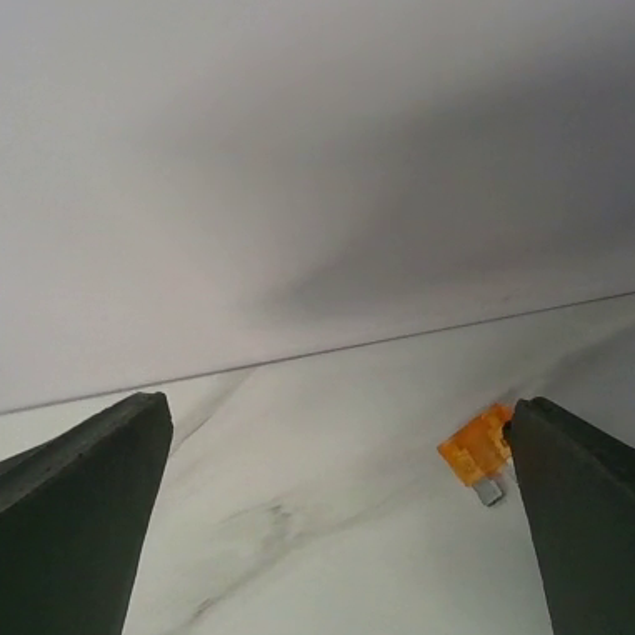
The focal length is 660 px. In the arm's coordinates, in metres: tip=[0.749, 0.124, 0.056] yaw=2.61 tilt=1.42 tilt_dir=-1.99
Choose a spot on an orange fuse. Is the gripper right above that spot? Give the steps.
Orange fuse: at (475, 450)
Spot straight below the gripper: (412, 449)
Offset right in the image: about 0.019 m
Offset up in the image: about -0.005 m
Image right, in the arm's axes = (cos(yaw), sin(yaw)) = (cos(2.61), sin(2.61)) = (-0.862, 0.507)
Image up, in the arm's axes = (-sin(yaw), cos(yaw)) = (-0.507, -0.862)
Move = offset right * image right + offset up * image up = 0.019 * (-0.862, 0.507) + (-0.005) * (-0.507, -0.862) = (-0.014, 0.014) m
Target = tip + move = (0.749, 0.124) + (-0.014, 0.014) = (0.735, 0.138) m
Distance to move = sqrt((-0.014)^2 + 0.014^2) = 0.01980 m
Lined up (within 0.02 m)? 0.01980 < 0.02, so yes
